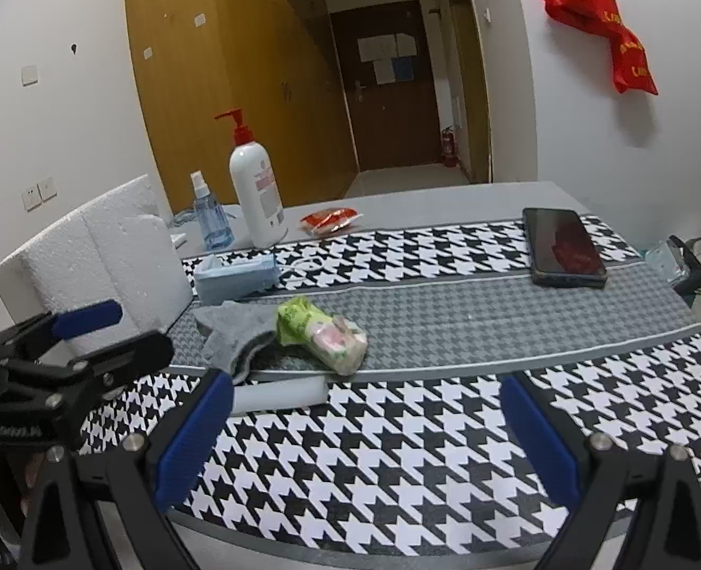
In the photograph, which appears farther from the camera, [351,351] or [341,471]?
[351,351]

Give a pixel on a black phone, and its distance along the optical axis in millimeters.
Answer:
(563, 247), 281 millimeters

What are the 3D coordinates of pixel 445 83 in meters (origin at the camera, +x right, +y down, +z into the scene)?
(1.063, -2.305, 3.111)

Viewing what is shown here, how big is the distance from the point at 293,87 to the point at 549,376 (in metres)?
2.35

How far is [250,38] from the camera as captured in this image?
4.387 feet

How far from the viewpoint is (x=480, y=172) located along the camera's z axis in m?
2.59

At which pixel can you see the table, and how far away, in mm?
[418,198], 502 mm

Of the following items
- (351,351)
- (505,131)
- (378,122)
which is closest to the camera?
(351,351)

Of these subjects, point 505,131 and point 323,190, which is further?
point 323,190

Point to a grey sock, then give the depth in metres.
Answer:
[229, 338], 0.244 metres

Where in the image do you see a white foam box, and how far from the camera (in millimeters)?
[94, 262], 225 millimeters

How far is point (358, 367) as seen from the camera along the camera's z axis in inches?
9.01

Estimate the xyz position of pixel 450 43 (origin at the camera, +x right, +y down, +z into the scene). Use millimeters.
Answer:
(905, -2263, 2333)

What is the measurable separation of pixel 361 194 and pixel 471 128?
1.22 metres

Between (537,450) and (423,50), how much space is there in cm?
400.2

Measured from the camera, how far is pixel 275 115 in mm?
1701

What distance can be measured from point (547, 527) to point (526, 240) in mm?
304

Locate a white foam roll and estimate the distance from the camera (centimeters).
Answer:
(279,395), 20.9 centimeters

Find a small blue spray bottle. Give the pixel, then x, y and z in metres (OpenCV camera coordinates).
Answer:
[209, 219], at (-0.224, -0.102, 0.477)

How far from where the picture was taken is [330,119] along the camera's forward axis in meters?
2.85

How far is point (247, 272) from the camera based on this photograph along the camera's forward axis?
0.32 m

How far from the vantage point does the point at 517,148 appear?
1323 millimetres

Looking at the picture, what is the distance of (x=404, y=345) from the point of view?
0.24 m
